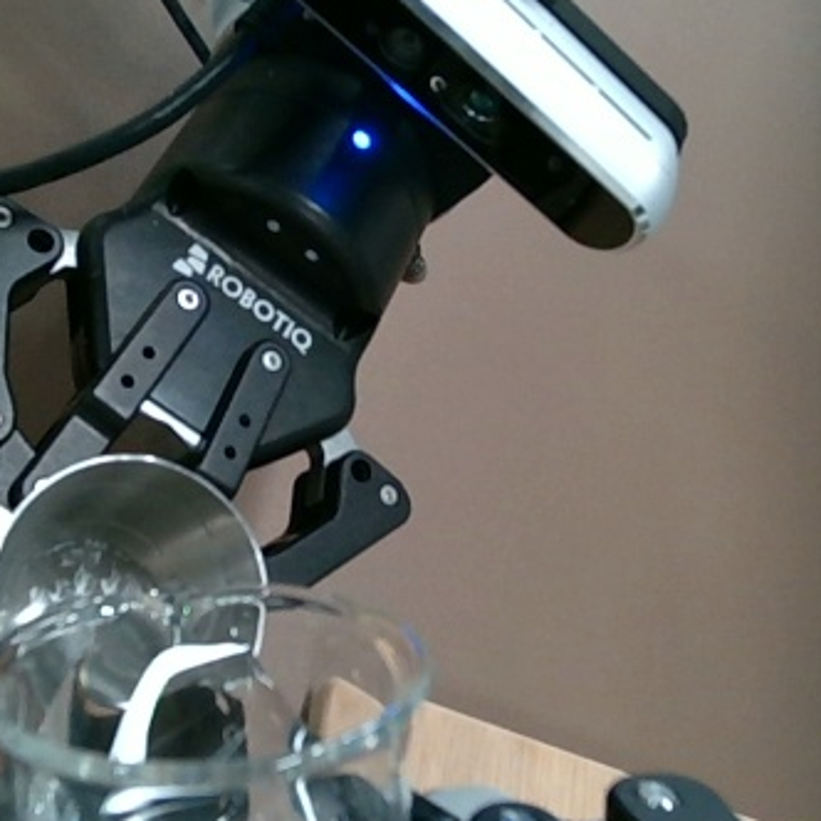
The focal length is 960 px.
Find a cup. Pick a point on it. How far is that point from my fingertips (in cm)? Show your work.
Where the fingertips would meet: at (245, 733), depth ~ 16.4 cm
Cup: at (211, 819), depth ~ 9.8 cm
Forward = object depth - fingertip depth = 9.8 - 16.4 = -6.6 cm
Right of the fingertips ~ 0.1 cm
Down from the fingertips ~ -1.5 cm
Straight-line distance = sqrt(forward**2 + right**2 + down**2) = sqrt((-6.6)**2 + 0.1**2 + (-1.5)**2) = 6.8 cm
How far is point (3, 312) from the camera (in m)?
0.200
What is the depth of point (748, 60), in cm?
63.0
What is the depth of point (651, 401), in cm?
44.0
